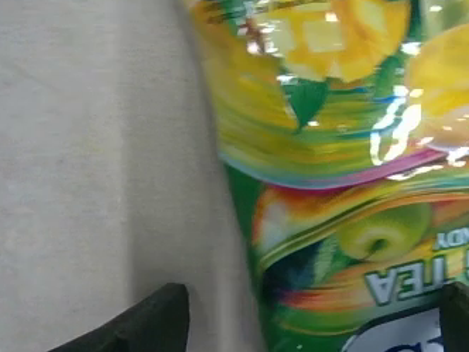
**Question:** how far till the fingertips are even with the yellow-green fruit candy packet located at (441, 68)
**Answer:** ~25 millimeters

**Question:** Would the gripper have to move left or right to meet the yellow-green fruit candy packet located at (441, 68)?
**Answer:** Right

